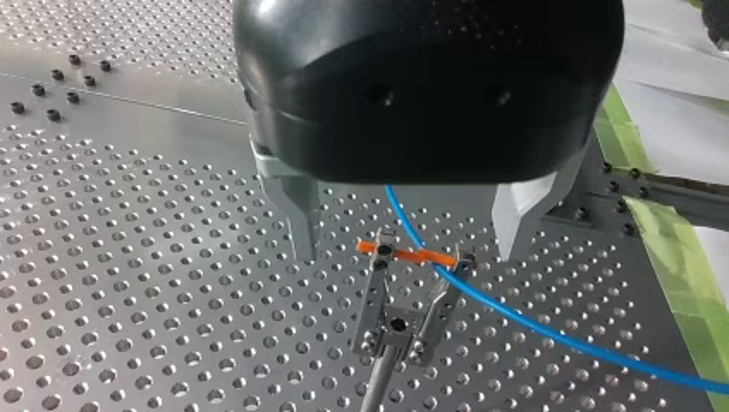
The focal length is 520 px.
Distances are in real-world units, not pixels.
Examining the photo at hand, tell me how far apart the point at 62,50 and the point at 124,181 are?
21.4 cm

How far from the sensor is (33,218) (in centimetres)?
36.3

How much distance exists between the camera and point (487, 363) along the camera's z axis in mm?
334

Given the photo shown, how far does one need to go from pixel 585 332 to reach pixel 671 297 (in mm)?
93

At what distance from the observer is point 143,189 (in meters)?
0.40

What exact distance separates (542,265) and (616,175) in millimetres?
171

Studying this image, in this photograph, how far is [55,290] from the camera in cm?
32.2

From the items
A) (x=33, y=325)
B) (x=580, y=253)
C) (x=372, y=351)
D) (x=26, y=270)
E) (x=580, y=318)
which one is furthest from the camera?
(x=580, y=253)

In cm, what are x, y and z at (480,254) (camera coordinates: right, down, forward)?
(8.5, 2.5, 40.4)

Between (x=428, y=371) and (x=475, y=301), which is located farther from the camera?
(x=475, y=301)

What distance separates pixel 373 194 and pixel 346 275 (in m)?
0.09

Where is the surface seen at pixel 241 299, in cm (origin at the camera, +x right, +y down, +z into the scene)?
(-8.4, 5.0, 33.9)

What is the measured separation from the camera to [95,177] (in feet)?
1.30

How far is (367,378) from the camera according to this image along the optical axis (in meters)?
0.31

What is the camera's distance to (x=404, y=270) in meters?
0.38

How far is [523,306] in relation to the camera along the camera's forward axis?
37.4 centimetres

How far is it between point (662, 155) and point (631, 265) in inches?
7.77

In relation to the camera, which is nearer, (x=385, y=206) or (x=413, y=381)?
(x=413, y=381)

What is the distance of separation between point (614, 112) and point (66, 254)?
1.875 ft

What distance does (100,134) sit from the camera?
435 millimetres

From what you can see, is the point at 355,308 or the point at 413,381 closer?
the point at 413,381

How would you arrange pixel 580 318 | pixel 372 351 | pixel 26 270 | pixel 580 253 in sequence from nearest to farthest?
pixel 372 351 → pixel 26 270 → pixel 580 318 → pixel 580 253

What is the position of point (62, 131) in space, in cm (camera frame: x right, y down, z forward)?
(-25.2, -7.5, 42.9)
